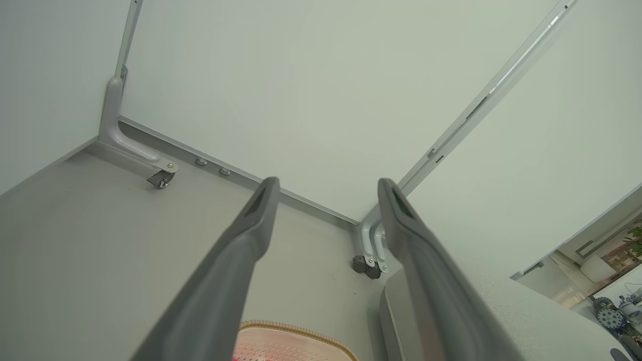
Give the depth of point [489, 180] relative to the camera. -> I'd estimate 968 millimeters.
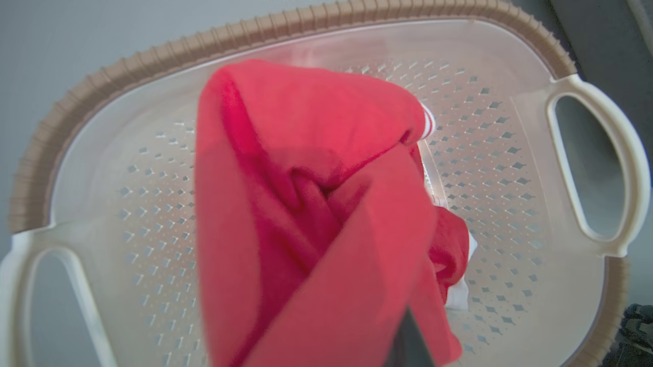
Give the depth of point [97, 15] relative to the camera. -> I'd estimate 248 millimeters.
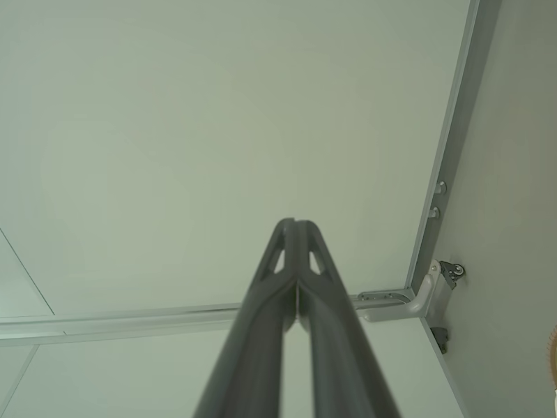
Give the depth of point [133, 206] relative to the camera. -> I'd estimate 890 millimeters.
